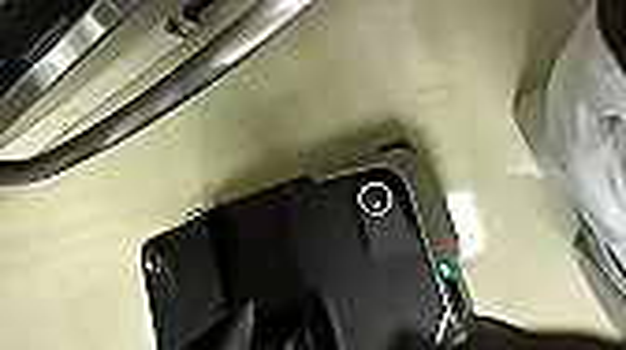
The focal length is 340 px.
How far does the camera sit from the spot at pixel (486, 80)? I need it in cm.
Around 74 cm.
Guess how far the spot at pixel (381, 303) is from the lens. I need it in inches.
Around 22 in.
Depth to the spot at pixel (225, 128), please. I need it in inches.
Around 39 in.
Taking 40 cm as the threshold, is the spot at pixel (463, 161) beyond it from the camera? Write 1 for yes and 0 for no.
1
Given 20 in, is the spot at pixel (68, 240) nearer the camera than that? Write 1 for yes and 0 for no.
0
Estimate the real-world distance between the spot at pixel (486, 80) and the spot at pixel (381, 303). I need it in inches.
Around 21 in.
